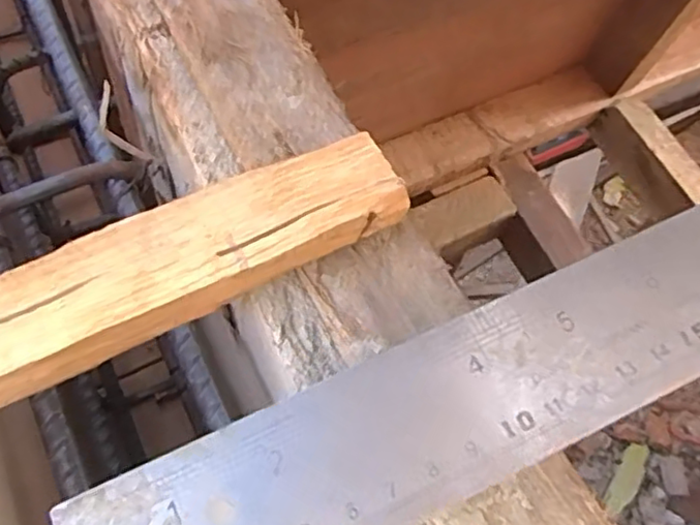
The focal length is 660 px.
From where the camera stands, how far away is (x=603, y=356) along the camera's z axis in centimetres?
16.2

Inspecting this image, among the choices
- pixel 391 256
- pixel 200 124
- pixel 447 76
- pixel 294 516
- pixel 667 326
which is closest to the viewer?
pixel 294 516

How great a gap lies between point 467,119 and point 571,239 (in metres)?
0.16

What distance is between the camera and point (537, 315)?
0.16 m

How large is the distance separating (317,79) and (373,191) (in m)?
0.06

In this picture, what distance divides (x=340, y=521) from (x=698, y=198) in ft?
2.12

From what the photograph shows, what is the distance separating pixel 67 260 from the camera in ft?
0.59

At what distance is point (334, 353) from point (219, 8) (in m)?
0.14

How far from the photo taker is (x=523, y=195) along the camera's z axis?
28.30 inches

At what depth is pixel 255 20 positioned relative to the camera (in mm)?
243

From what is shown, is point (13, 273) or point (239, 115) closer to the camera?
point (13, 273)

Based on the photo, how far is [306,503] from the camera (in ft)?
0.47

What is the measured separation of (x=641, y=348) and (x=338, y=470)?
78mm

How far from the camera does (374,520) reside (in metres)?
0.14

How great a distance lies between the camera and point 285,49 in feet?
0.78

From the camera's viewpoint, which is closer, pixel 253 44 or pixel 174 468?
pixel 174 468

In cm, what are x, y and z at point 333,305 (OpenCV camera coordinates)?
(-0.6, 1.3, 20.2)

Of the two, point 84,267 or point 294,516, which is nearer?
point 294,516

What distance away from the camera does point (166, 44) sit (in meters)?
0.24

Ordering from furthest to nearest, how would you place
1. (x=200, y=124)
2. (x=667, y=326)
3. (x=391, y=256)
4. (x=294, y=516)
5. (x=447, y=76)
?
(x=447, y=76) > (x=200, y=124) > (x=391, y=256) > (x=667, y=326) > (x=294, y=516)

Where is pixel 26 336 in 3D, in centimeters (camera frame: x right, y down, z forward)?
(-8.5, 1.9, 16.8)

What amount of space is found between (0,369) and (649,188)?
674 mm

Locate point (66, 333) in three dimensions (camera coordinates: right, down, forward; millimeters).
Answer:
(-74, 18, 169)
